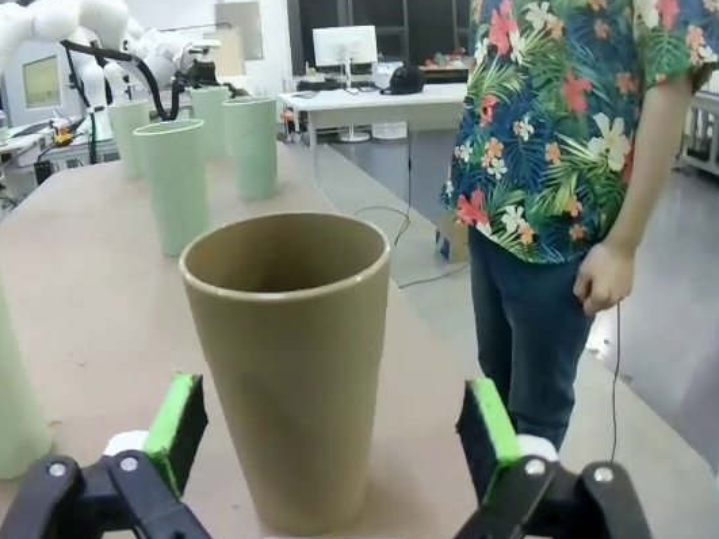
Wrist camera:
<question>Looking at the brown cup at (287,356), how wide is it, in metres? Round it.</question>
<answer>About 0.07 m</answer>
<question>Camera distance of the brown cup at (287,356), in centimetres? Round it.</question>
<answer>About 17 cm</answer>
